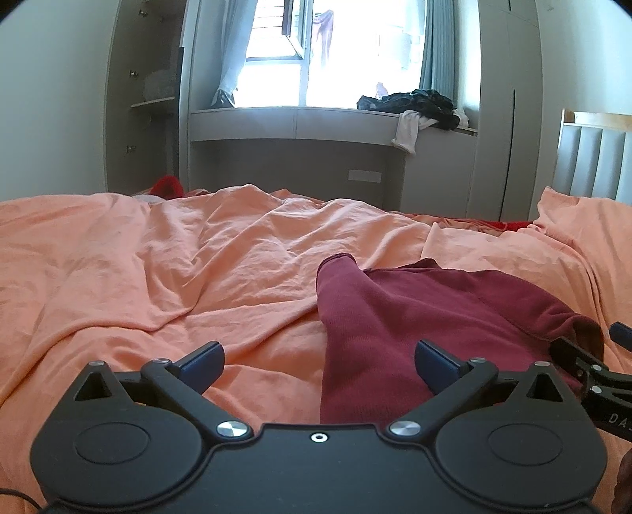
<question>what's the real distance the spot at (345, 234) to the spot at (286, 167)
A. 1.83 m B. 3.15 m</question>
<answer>A.</answer>
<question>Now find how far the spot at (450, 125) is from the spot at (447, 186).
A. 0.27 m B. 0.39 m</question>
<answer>B.</answer>
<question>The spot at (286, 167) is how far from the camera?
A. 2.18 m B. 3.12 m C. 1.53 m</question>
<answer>A.</answer>
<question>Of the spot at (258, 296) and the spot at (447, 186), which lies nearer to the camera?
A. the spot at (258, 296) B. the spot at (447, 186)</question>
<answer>A.</answer>
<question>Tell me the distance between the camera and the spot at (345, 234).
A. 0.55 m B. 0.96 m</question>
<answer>A.</answer>
